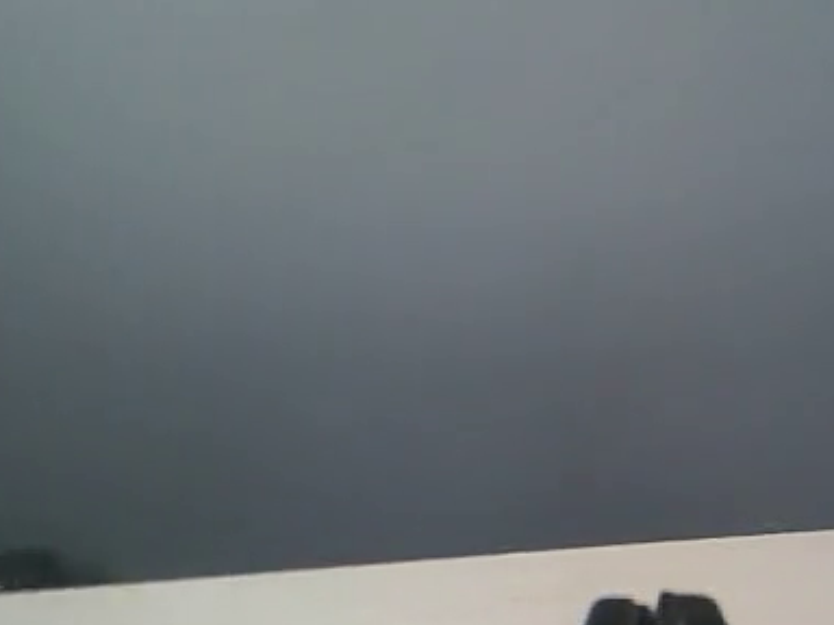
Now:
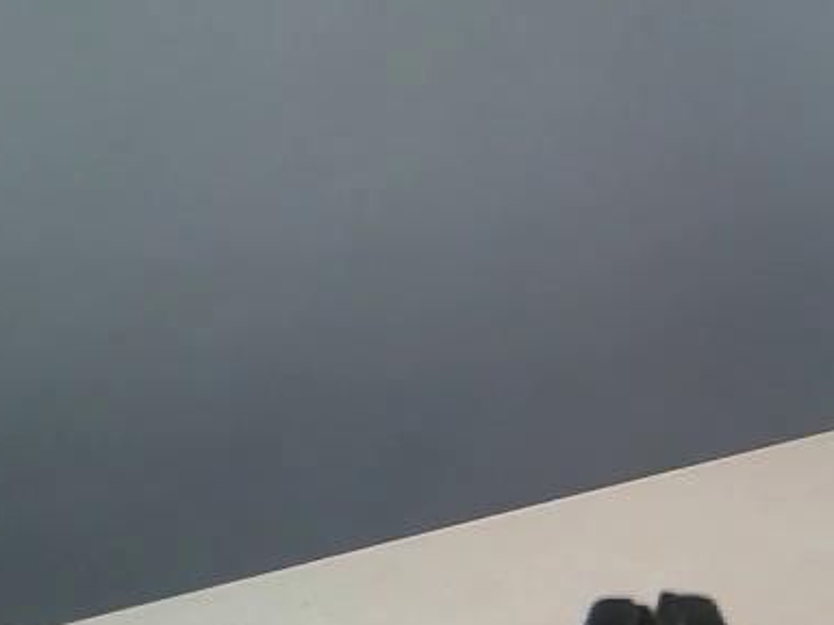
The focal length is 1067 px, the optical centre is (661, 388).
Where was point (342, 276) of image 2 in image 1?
[563, 271]
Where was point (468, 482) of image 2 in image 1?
[641, 451]
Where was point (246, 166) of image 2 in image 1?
[498, 171]
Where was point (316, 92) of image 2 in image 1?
[567, 114]
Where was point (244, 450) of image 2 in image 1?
[460, 401]
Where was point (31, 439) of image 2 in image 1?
[294, 370]
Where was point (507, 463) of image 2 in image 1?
[678, 440]
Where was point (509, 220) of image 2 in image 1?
[718, 239]
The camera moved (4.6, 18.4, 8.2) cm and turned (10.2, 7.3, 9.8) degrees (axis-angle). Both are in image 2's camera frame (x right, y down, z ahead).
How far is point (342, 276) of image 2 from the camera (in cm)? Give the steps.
Match in image 1: (563, 271)
Lens distortion: small
With the camera's turn undone = (563, 271) rotated by (-10.2, -7.3, -9.8) degrees = (422, 491)
Disparity in y = 491 − 276 = 215 px
Pixels from centre = 491 − 388 = 103 px
Depth = (focal length × move down − pixels from centre × move ahead) / disparity = (1067 × 18.4 − 103 × 8.2) / 215 = (19632.8 − 844.6) / 215 = 18788.2 / 215 = 87.4 cm
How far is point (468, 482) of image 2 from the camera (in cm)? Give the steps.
Match in image 1: (641, 451)
Lens distortion: small
With the camera's turn undone = (641, 451) rotated by (-10.2, -7.3, -9.8) degrees = (530, 661)
Disparity in y = 661 − 482 = 179 px
Pixels from centre = 661 − 388 = 273 px
Depth = (focal length × move down − pixels from centre × move ahead) / disparity = (1067 × 18.4 − 273 × 8.2) / 179 = (19632.8 − 2238.6) / 179 = 17394.2 / 179 = 97.2 cm
